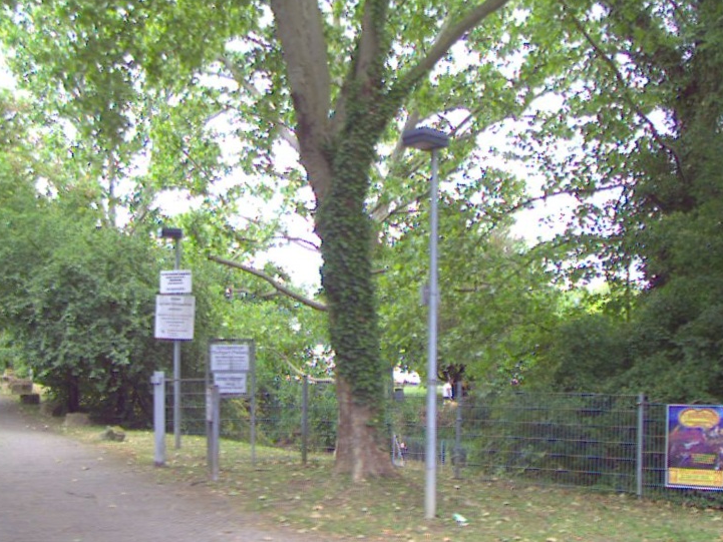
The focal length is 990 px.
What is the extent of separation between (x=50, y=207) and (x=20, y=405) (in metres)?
5.60

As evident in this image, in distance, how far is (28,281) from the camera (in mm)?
22039

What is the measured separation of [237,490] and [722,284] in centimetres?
732

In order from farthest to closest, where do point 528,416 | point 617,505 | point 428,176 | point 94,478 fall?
1. point 528,416
2. point 94,478
3. point 617,505
4. point 428,176

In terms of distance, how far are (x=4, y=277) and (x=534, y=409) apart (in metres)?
15.4

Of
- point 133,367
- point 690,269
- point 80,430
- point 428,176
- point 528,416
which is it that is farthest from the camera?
point 133,367

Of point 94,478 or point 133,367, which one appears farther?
point 133,367

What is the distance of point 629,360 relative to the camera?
1422cm

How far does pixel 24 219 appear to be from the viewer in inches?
980

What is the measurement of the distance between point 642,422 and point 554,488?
1554mm

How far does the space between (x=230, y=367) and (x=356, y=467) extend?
3.31m

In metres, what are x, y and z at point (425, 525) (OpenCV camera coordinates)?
(0.63, 2.44, 9.83)

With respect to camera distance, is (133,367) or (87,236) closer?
(87,236)

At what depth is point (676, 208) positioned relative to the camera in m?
17.9

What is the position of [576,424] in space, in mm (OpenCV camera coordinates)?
(3005, 2122, 14497)

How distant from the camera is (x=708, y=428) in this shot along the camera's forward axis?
13.0m

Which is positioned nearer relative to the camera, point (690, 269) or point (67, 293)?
point (690, 269)

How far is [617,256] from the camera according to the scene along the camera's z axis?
21.2 metres

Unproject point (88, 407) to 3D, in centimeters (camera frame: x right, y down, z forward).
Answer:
(-724, 341, 2534)

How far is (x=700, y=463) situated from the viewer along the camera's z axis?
12.9 metres

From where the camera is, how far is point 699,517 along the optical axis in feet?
37.4

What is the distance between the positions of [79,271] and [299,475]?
1291cm

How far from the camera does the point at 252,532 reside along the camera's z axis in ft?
31.3
